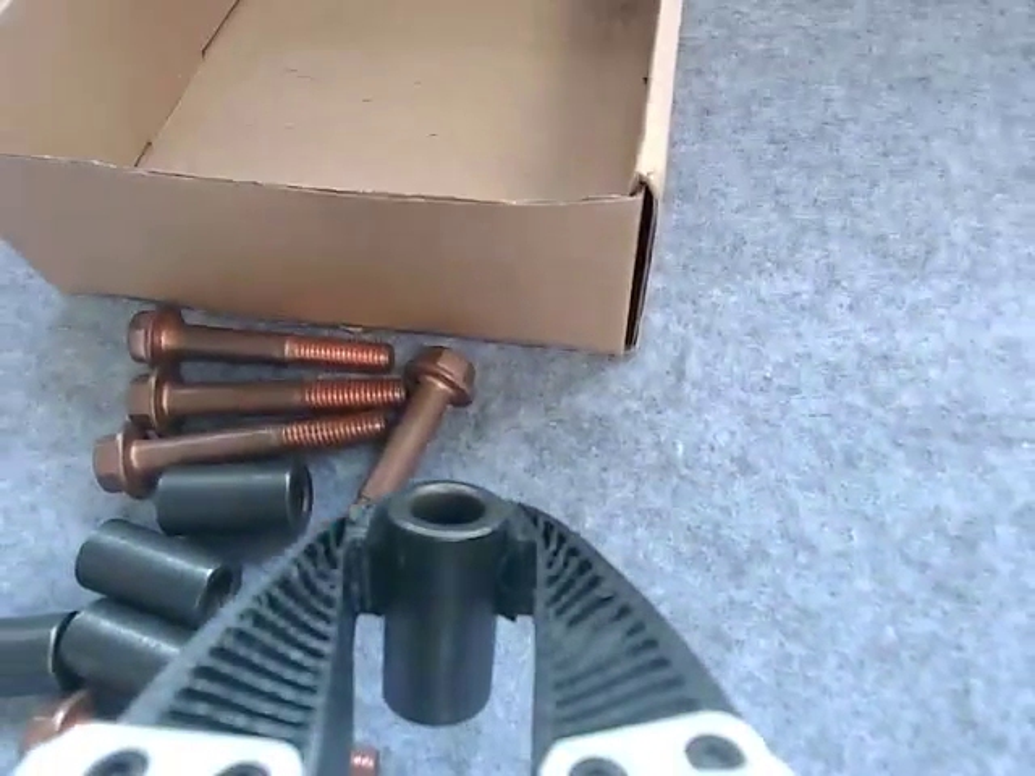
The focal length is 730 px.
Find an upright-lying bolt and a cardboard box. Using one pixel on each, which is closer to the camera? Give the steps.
Upright-lying bolt: at (159, 400), depth ≈ 19.3 cm
Cardboard box: at (443, 165), depth ≈ 25.0 cm
Comparison: 19.3 < 25.0
Closer to the camera: upright-lying bolt
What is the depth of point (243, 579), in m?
0.180
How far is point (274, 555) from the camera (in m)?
0.182
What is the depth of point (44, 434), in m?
0.205
